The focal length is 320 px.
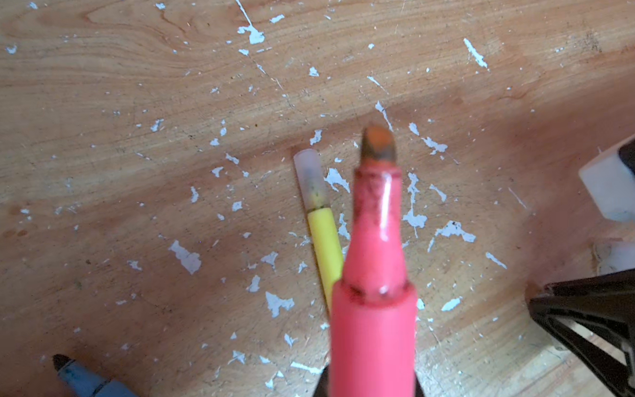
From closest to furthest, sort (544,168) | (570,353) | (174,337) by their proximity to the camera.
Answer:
(174,337) < (570,353) < (544,168)

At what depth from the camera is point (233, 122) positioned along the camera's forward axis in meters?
0.21

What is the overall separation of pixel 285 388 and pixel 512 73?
10.93 inches

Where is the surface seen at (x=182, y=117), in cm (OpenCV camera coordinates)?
(-7.9, -4.5, 20.7)

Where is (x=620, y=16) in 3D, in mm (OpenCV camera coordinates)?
(312, -176, 292)

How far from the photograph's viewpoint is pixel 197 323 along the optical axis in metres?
0.18

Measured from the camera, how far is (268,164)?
8.19 inches

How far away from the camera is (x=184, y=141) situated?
0.20m

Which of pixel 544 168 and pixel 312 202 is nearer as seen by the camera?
pixel 312 202

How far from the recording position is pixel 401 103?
232mm

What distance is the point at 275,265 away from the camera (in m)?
0.20

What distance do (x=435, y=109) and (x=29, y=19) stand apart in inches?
9.98

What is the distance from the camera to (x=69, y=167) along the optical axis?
0.632ft

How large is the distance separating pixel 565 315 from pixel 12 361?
0.960 feet

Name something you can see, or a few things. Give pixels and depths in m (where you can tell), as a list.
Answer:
- pink-red plastic marker pen (373, 319)
- slim yellow marker pen (324, 240): 0.191 m
- scratched wooden tabletop (91, 69): 0.205 m

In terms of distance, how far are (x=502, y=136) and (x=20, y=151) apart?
305 mm

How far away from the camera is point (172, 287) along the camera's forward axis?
0.613 feet

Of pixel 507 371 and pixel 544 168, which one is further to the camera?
pixel 544 168
